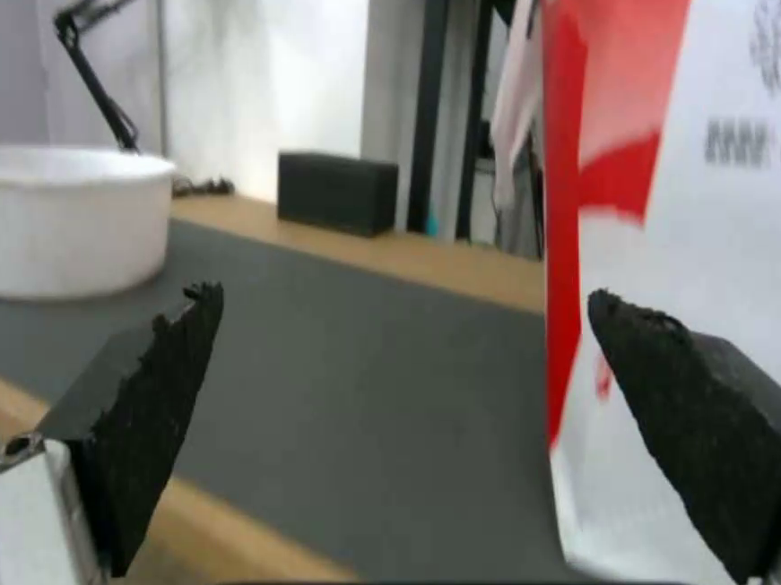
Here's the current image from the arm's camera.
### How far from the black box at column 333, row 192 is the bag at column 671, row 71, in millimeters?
The straight-line distance between the bag at column 671, row 71 and the black box at column 333, row 192 is 637 mm.

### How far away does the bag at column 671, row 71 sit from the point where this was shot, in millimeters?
Relative to the camera, the bag at column 671, row 71 sits at a depth of 191 mm.

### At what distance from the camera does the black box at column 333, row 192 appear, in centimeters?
The black box at column 333, row 192 lies at roughly 79.2 cm from the camera.

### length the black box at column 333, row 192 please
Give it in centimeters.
The longest side of the black box at column 333, row 192 is approximately 22.3 cm.

